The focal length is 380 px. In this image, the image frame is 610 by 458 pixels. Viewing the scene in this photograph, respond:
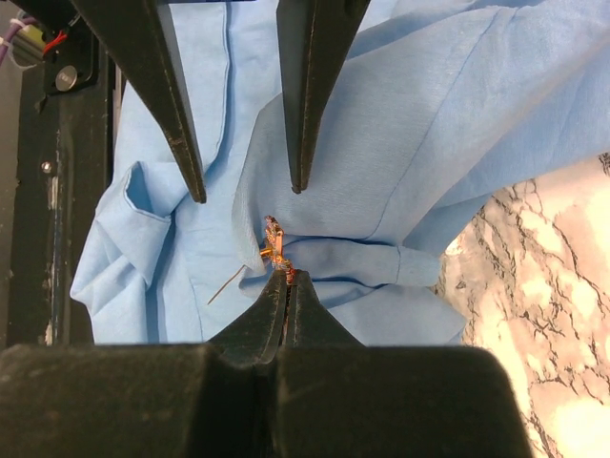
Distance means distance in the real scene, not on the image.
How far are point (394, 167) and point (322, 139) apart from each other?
35mm

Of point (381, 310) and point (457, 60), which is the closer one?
point (457, 60)

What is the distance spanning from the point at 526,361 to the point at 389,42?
0.209 metres

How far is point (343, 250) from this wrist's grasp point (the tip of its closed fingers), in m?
0.043

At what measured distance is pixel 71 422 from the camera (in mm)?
30

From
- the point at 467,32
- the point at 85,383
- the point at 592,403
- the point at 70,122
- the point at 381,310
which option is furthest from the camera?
the point at 70,122

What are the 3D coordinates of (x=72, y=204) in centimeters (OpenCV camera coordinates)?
(-24.2, -2.7, 38.2)

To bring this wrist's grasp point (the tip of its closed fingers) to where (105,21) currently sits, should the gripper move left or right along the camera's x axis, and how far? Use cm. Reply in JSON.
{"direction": "left", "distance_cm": 4.4}

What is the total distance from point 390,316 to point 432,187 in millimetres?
70

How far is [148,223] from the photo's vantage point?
28.3 centimetres

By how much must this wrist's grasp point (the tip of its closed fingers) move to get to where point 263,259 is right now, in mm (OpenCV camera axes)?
(-14, -7, 18)

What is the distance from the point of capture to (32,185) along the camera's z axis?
1.324ft

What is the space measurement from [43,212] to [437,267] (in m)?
0.402

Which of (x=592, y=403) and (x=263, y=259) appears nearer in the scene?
(x=263, y=259)

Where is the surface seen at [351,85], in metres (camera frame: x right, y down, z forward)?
(0.019, -0.063, 0.163)

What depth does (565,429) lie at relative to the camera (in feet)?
0.737

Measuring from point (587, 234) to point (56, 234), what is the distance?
461 mm

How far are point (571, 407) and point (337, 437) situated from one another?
0.880 ft

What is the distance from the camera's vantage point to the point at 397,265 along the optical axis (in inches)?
7.17

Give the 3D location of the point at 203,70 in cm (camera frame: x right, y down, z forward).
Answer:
(-9.6, -14.8, 34.3)

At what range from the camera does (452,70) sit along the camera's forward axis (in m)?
0.157

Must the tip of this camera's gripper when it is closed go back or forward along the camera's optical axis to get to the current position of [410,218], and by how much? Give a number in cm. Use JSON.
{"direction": "forward", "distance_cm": 3.7}

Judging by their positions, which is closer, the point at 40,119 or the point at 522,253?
the point at 522,253

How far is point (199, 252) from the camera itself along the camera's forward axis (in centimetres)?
30.9

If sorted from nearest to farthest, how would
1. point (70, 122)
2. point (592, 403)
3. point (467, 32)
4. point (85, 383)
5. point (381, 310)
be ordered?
point (85, 383) → point (467, 32) → point (381, 310) → point (592, 403) → point (70, 122)

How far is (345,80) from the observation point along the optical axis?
163 millimetres

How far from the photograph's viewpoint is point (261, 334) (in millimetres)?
86
